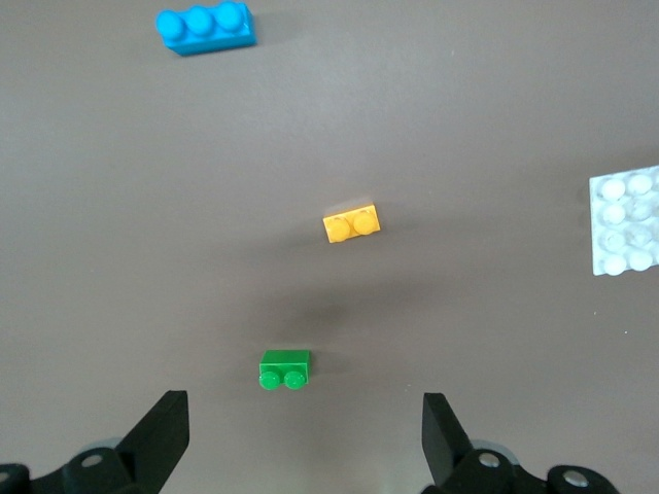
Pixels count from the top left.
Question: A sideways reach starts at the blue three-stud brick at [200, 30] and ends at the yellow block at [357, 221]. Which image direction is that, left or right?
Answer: right

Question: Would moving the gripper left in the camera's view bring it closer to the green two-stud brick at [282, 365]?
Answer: yes

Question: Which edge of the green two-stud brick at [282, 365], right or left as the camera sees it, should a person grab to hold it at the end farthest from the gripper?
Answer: left

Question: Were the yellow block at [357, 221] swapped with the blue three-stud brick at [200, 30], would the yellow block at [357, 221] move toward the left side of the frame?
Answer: yes

